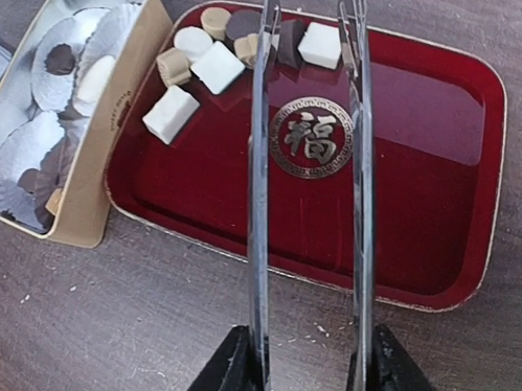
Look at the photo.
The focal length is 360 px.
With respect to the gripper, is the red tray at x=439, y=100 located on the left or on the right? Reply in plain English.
Relative to the gripper, the red tray is on the right.
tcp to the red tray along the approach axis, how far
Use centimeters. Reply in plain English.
Moving straight along its axis, the tool tip reaches the level of the red tray after 16.1 centimetres.
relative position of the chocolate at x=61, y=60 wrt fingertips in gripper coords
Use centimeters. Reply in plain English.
Expressed in the hand's own frame, the displacement to the chocolate at x=61, y=60 is 20.6 centimetres to the left, 6.0 centimetres up and 18.9 centimetres forward.
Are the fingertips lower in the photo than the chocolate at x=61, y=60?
Yes.
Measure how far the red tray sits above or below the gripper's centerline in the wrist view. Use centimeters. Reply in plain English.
On the wrist cam picture, the red tray is away from where the fingers aim, vertically, by 2.7 centimetres up.
